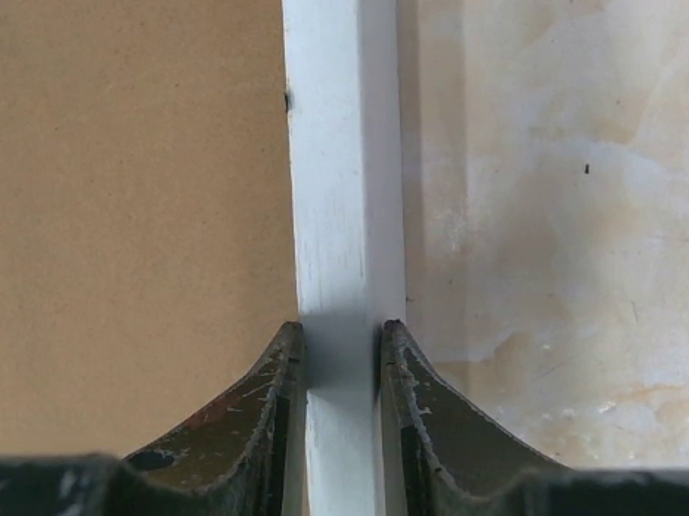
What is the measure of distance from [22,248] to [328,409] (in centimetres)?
10.4

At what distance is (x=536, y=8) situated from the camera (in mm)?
141

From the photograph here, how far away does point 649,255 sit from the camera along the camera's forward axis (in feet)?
0.456

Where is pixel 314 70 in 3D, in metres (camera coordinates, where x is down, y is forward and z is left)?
(-0.040, 0.134, 0.006)

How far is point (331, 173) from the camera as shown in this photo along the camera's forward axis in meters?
0.137

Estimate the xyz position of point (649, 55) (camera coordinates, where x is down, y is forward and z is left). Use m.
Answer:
(-0.044, 0.133, -0.066)

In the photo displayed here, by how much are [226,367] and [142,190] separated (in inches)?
1.99

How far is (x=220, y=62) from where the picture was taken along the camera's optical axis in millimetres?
153

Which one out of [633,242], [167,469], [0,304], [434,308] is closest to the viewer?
[167,469]

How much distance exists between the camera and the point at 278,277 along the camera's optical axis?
0.512 feet

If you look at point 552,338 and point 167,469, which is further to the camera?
point 552,338

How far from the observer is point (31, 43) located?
0.173m

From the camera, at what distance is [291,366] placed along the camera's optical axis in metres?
0.116

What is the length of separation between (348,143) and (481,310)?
0.054 m

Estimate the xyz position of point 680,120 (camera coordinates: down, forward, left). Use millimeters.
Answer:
(-30, 133, -72)

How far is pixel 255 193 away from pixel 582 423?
0.313 feet

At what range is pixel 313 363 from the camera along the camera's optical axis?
0.470ft

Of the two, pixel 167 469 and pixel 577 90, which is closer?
pixel 167 469

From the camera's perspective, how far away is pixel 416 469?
0.255 ft

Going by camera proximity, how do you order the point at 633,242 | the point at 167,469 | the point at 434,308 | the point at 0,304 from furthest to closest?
1. the point at 0,304
2. the point at 434,308
3. the point at 633,242
4. the point at 167,469

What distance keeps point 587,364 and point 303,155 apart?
0.268ft

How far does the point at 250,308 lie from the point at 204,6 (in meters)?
0.074

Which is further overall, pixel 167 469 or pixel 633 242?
pixel 633 242
